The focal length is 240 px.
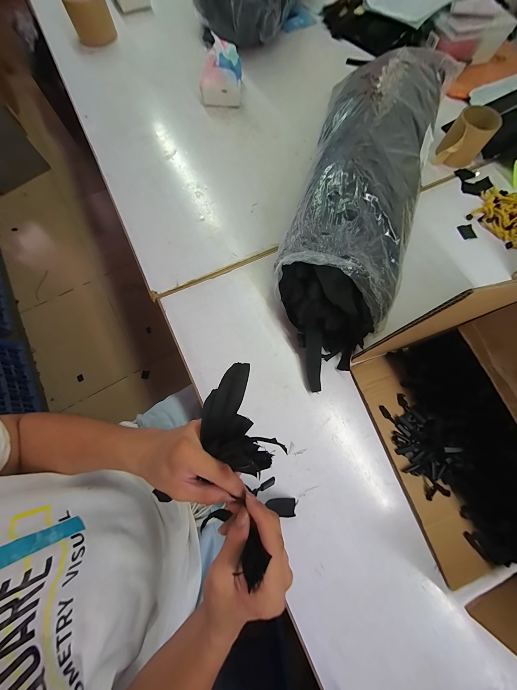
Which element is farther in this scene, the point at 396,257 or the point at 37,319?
the point at 37,319

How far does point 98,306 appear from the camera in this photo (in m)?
1.316

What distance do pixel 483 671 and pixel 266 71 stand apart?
1314 millimetres

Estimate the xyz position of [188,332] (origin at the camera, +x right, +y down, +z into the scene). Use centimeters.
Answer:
(-12.5, -2.3, 42.6)

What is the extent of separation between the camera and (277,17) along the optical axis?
60.0 cm

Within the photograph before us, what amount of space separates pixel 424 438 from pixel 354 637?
0.929 feet

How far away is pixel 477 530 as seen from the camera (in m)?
0.344

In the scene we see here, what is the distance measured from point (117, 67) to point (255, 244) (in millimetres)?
753

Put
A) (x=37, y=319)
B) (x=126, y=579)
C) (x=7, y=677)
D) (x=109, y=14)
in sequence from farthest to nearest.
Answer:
(x=37, y=319), (x=109, y=14), (x=126, y=579), (x=7, y=677)

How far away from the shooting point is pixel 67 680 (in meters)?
0.214

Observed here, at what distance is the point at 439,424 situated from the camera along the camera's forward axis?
1.185ft

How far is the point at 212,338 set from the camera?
0.426 m

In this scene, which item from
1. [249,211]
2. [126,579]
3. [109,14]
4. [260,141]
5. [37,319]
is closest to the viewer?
[126,579]

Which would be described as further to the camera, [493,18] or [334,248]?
[493,18]

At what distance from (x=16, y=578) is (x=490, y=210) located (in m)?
0.914

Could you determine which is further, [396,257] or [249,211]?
[249,211]

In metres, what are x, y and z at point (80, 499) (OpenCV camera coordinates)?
(-0.216, 0.187, 0.288)

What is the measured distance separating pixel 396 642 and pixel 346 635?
64 mm

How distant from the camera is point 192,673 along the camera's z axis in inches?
8.68

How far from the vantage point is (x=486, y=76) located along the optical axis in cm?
64.7

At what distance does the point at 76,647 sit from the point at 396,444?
17.62 inches

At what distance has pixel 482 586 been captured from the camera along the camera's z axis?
33.0cm

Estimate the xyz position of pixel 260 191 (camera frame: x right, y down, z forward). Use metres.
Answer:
(0.004, -0.343, 0.530)
